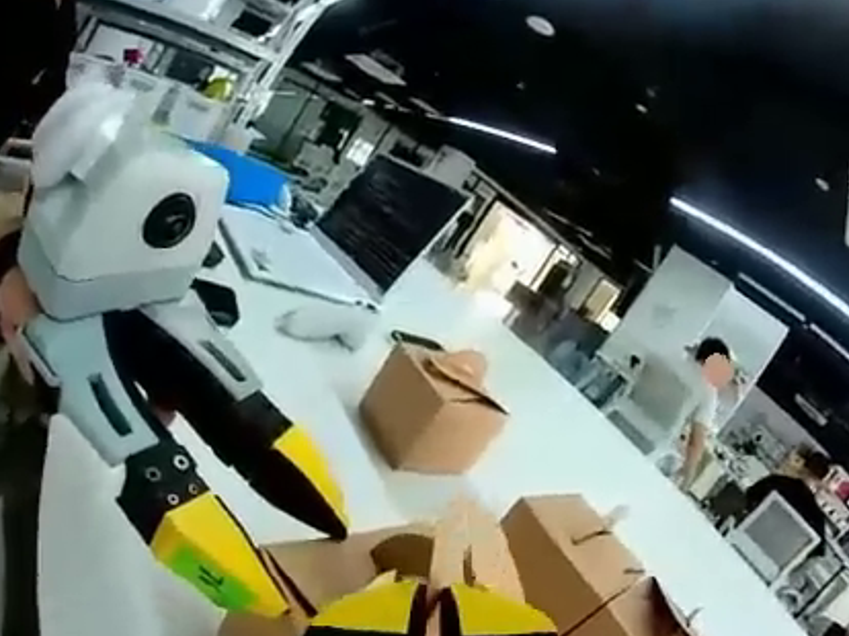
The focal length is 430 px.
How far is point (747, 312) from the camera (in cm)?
330.8
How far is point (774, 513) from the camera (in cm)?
171.4
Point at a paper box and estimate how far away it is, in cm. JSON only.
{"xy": [429, 411], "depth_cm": 36.6}
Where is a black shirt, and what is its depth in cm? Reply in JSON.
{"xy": [792, 491], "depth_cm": 171.9}
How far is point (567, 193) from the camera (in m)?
4.722
